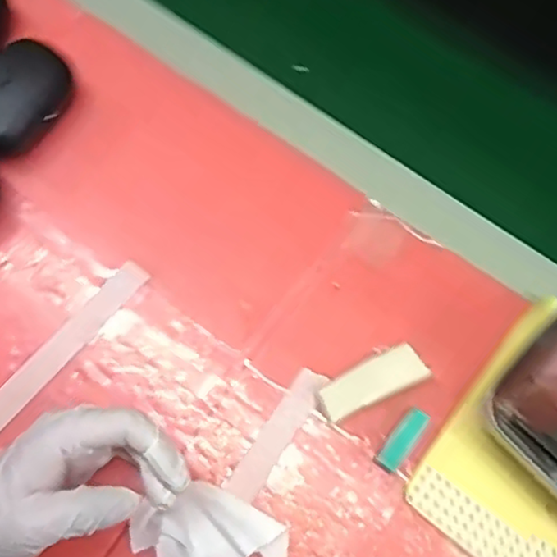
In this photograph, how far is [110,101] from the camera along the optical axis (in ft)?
1.573

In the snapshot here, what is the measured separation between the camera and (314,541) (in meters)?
0.377

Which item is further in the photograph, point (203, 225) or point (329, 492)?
point (203, 225)

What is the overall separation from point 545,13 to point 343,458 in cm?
62.6

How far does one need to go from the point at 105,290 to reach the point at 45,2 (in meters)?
0.231

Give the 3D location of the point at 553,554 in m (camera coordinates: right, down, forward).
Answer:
(0.161, 0.162, 0.378)

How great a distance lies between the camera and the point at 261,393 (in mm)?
404

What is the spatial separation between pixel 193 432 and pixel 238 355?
0.056 metres

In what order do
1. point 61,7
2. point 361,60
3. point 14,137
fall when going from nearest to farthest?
point 14,137, point 61,7, point 361,60

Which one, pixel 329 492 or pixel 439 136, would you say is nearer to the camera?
pixel 329 492

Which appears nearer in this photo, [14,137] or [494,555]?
[494,555]

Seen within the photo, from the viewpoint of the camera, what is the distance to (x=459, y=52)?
2.612 feet

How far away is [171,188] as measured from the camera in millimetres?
459

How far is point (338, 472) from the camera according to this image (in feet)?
1.278

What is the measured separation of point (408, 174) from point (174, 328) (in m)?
0.472

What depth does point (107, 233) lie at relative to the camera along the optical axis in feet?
1.438

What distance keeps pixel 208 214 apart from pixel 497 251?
488mm

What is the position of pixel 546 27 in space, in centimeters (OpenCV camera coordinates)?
(31.7, -29.7, 77.5)

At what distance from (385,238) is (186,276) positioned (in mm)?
136

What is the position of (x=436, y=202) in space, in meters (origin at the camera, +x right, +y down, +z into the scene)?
(0.196, -0.095, 0.809)

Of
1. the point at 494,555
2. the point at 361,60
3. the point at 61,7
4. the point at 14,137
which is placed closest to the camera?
the point at 494,555

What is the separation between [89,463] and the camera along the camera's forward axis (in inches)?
13.48

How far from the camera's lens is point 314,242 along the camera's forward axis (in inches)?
17.40
